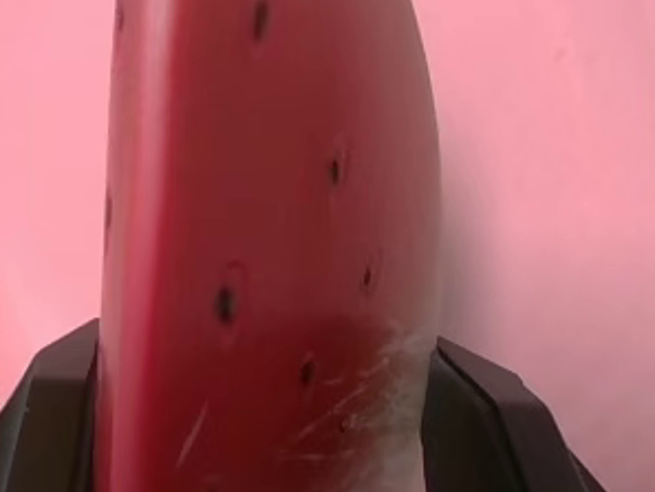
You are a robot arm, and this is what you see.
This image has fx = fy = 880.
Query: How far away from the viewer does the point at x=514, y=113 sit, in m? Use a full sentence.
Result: The point at x=514, y=113 is at a depth of 0.150 m.
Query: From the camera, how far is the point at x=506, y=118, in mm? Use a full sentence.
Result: From where the picture was taken, the point at x=506, y=118 is about 151 mm away.
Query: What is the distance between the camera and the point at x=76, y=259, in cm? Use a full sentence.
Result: The estimated depth of the point at x=76, y=259 from the camera is 19.1 cm.
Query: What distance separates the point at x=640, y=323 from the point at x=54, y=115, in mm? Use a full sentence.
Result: A string stretched from the point at x=640, y=323 to the point at x=54, y=115 would measure 119 mm.
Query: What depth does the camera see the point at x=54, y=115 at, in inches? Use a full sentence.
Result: In this image, the depth of the point at x=54, y=115 is roughly 7.1 in.
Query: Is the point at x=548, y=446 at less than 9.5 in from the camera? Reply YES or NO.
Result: YES
